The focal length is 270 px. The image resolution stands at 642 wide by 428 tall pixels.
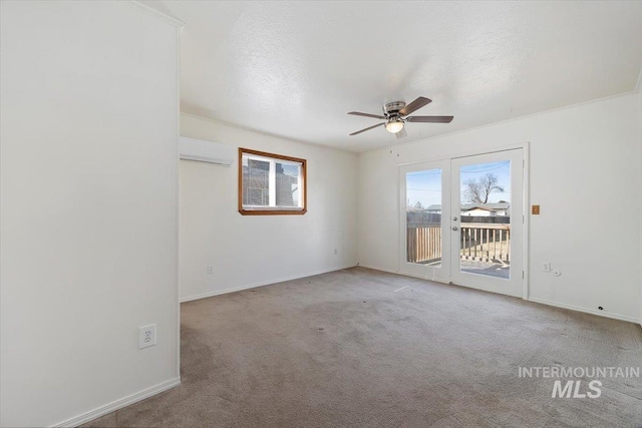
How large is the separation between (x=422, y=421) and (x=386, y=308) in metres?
1.85

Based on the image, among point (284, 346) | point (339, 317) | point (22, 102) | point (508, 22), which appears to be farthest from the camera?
point (339, 317)

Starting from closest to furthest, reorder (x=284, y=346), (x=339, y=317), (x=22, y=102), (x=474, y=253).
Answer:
(x=22, y=102), (x=284, y=346), (x=339, y=317), (x=474, y=253)

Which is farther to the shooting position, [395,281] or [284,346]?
[395,281]

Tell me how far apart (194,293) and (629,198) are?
532 cm

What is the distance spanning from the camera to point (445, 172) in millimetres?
4543

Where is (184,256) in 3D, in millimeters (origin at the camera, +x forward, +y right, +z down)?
(3604, -1824, 561)

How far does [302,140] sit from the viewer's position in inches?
194

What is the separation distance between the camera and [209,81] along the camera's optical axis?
272 centimetres

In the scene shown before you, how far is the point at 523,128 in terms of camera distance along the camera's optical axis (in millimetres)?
3707

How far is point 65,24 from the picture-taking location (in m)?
1.48

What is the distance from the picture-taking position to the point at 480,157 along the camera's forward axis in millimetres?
4133

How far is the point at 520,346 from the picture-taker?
240 centimetres

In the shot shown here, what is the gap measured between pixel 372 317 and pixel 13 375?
276cm

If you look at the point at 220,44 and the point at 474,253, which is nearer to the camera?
the point at 220,44

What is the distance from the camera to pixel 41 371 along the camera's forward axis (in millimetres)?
1405

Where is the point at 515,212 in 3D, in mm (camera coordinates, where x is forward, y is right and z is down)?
(3791, 2720, -14)

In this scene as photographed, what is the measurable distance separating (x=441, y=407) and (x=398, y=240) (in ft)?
12.2

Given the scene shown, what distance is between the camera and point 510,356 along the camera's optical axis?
87.9 inches

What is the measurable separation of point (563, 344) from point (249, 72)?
12.4 feet

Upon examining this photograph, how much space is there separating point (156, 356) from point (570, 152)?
15.6ft

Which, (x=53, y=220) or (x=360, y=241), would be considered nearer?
(x=53, y=220)

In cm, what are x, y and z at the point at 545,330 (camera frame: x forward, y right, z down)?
(272, 226, 117)
